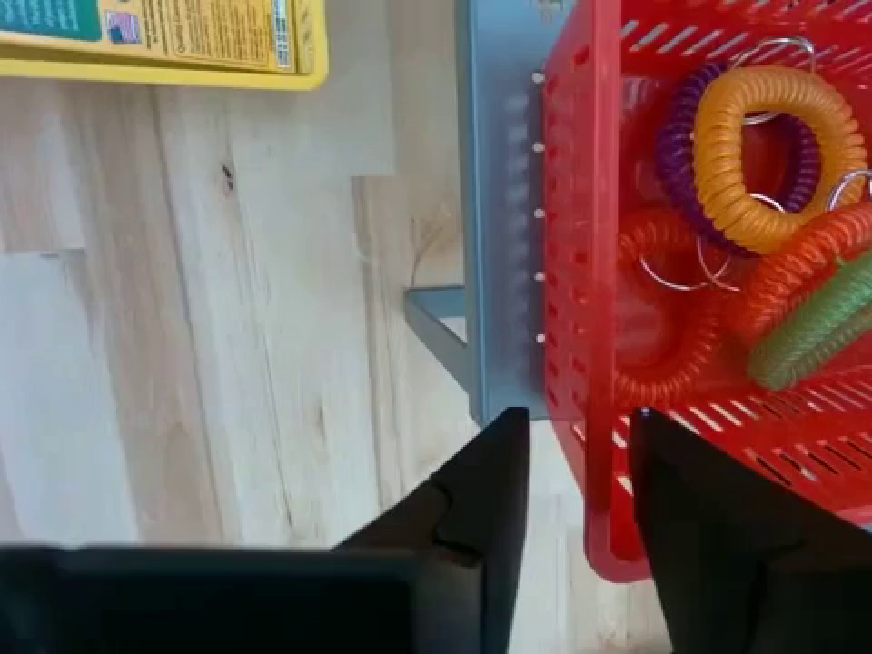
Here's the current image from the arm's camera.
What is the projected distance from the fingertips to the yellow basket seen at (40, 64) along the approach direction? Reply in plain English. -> 0.106 meters from the fingertips.
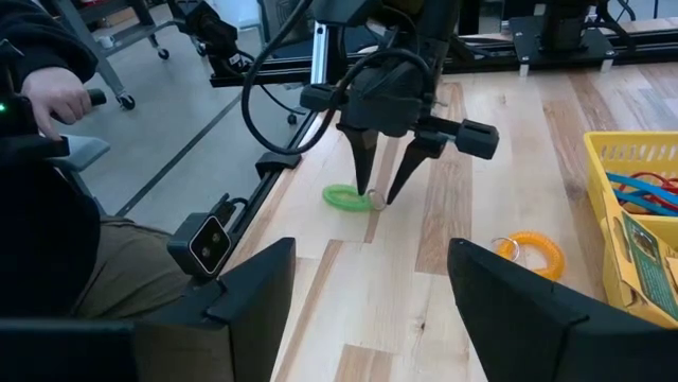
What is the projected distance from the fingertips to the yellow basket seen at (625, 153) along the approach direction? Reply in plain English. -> 0.206 meters from the fingertips.
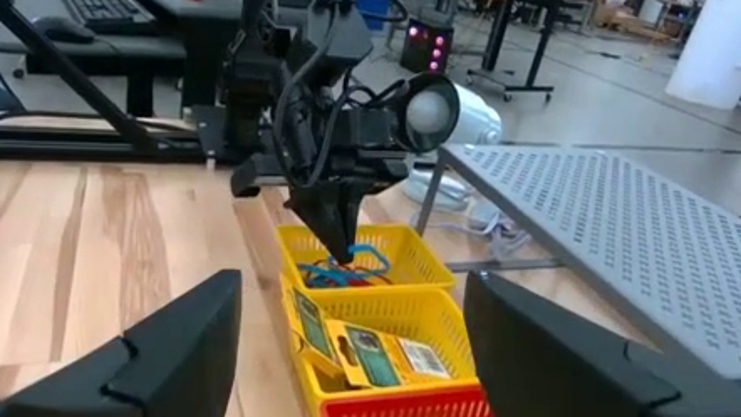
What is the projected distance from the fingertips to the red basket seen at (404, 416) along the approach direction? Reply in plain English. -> 0.204 meters from the fingertips.
